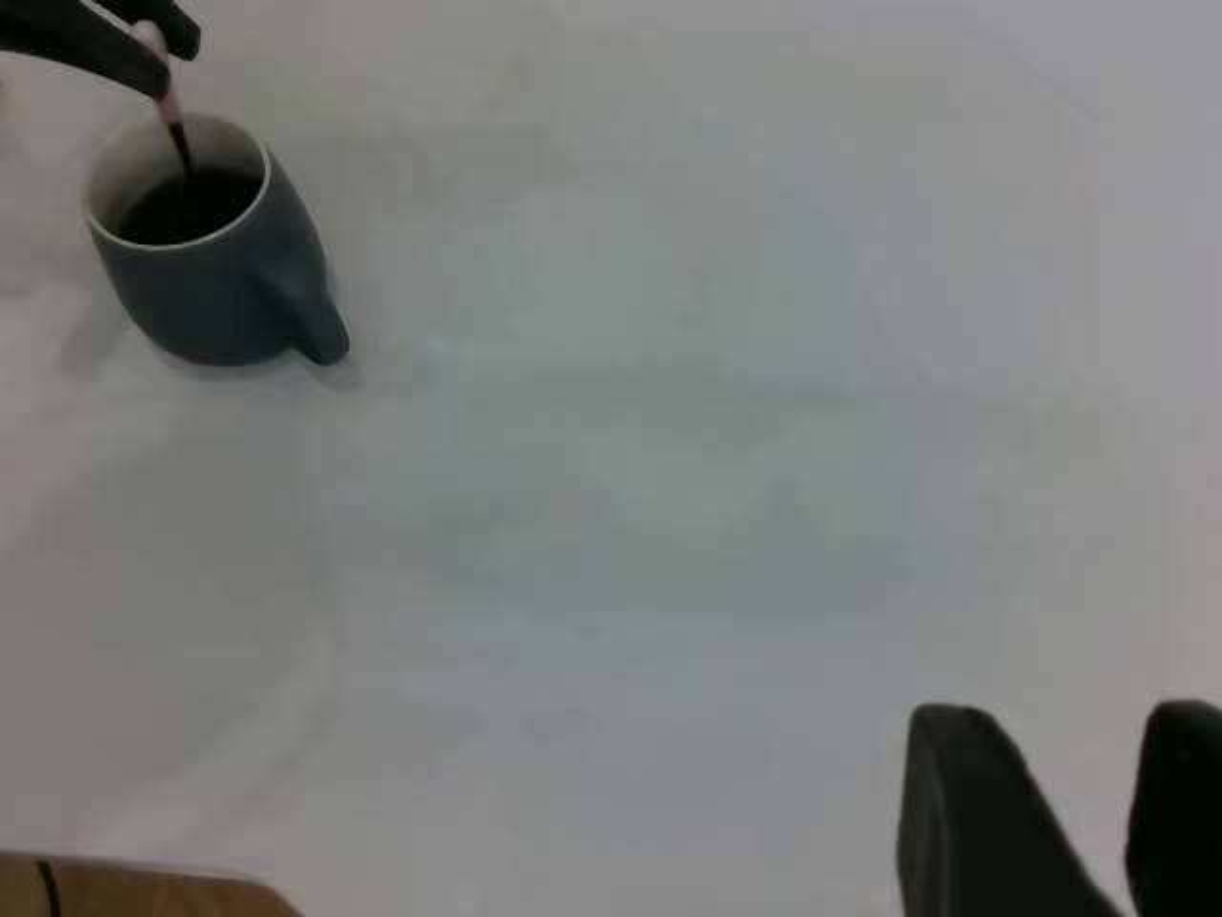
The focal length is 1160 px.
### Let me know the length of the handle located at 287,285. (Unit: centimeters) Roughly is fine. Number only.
6

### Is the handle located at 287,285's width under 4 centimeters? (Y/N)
Y.

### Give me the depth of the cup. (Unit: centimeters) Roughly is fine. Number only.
54

